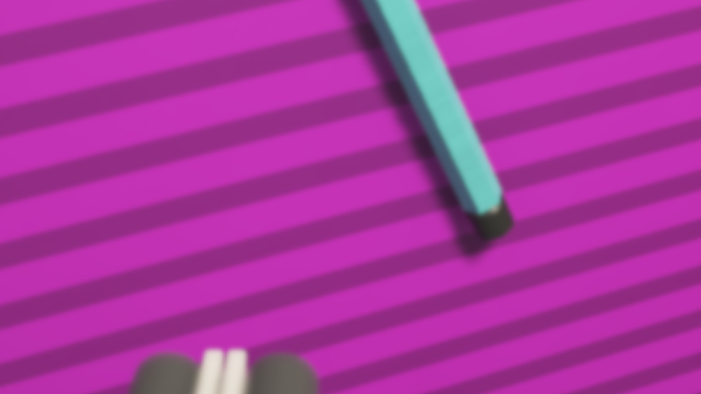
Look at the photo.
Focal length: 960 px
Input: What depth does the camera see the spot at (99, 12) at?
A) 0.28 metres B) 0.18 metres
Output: B
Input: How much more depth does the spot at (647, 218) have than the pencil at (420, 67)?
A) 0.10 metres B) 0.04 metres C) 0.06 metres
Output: B
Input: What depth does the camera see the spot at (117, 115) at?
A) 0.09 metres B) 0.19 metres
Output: B
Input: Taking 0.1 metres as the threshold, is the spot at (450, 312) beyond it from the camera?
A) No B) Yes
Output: B
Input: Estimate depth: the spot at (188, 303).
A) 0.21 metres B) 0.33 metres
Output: A
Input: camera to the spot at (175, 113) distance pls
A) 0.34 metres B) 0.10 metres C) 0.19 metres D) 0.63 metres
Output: C
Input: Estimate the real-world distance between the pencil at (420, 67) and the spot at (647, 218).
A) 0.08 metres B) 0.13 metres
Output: A
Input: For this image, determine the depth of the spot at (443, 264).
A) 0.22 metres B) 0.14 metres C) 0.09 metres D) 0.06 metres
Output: A
